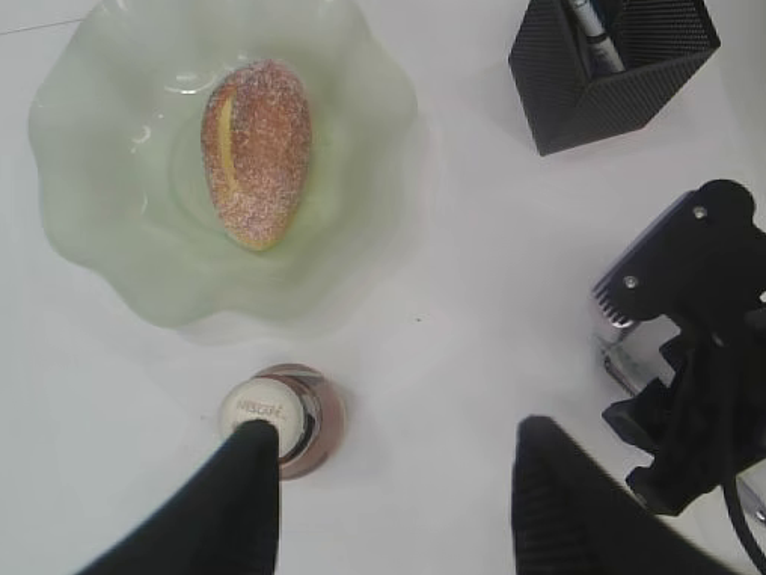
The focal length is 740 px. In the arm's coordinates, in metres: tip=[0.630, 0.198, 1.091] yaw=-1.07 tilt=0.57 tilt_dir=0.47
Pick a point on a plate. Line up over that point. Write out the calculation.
Plate: pixel (97, 106)
Spot straight below the gripper: (377, 438)
Error right in the picture ≈ -0.171 m
Error up in the picture ≈ 0.194 m
Picture right, in the arm's axes = (cos(yaw), sin(yaw)) = (cos(-1.07), sin(-1.07)) = (0.480, -0.877)
Picture up, in the arm's axes = (-sin(yaw), cos(yaw)) = (0.877, 0.480)
Move = error right · picture right + error up · picture up = -0.171 · (0.480, -0.877) + 0.194 · (0.877, 0.480) = (0.088, 0.243) m
New position = tip + move = (0.630, 0.198) + (0.088, 0.243) = (0.718, 0.441) m
Distance to move = √(0.088² + 0.243²) = 0.258 m
Lined up already (within 0.02 m)? 0.258 ≥ 0.02, so no
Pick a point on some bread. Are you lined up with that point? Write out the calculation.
Bread: pixel (258, 150)
Spot straight below the gripper: (377, 438)
Error right in the picture ≈ -0.068 m
Error up in the picture ≈ 0.156 m
Picture right, in the arm's axes = (cos(yaw), sin(yaw)) = (cos(-1.07), sin(-1.07)) = (0.480, -0.877)
Picture up, in the arm's axes = (-sin(yaw), cos(yaw)) = (0.877, 0.480)
Move = error right · picture right + error up · picture up = -0.068 · (0.480, -0.877) + 0.156 · (0.877, 0.480) = (0.104, 0.135) m
New position = tip + move = (0.630, 0.198) + (0.104, 0.135) = (0.734, 0.333) m
Distance to move = √(0.104² + 0.135²) = 0.170 m
Lined up (within 0.02 m)? 0.170 ≥ 0.02, so no
